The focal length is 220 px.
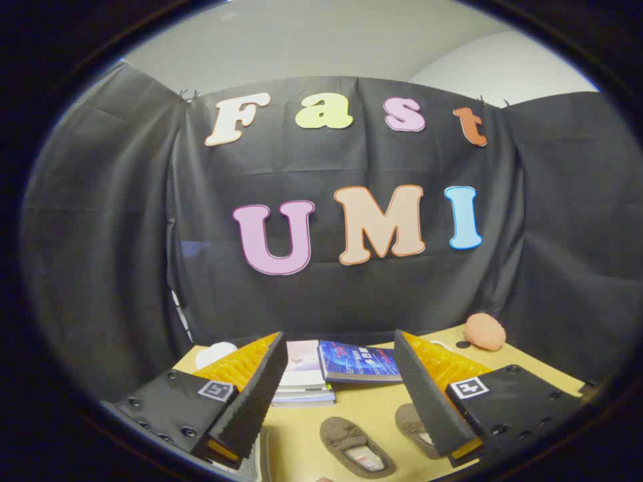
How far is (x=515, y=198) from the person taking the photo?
77.4 centimetres

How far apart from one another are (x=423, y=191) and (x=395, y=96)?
0.599 meters

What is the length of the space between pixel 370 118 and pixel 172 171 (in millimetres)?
937

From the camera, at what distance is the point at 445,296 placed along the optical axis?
0.832 meters

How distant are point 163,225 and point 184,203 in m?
0.147

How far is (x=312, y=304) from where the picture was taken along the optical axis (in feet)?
2.798

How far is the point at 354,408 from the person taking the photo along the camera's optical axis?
1.201ft

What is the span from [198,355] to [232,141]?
948 mm

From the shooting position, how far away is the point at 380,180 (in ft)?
2.735

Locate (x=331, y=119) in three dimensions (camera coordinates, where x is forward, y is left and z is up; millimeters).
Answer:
(826, -29, 611)

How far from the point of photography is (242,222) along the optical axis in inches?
33.31

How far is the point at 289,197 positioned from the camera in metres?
0.839

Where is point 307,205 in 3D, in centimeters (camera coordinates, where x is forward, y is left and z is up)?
(83.9, 5.7, 15.9)

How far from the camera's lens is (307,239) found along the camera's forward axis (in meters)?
0.843

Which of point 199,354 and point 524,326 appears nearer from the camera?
point 199,354

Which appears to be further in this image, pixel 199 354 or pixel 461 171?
pixel 461 171

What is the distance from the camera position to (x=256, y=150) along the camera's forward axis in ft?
2.733

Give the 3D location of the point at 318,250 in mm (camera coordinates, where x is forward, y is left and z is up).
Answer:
(843, 12, -42)

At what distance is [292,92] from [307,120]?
25.0 cm

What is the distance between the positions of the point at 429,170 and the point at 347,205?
0.414 meters

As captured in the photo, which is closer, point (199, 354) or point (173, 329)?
point (199, 354)
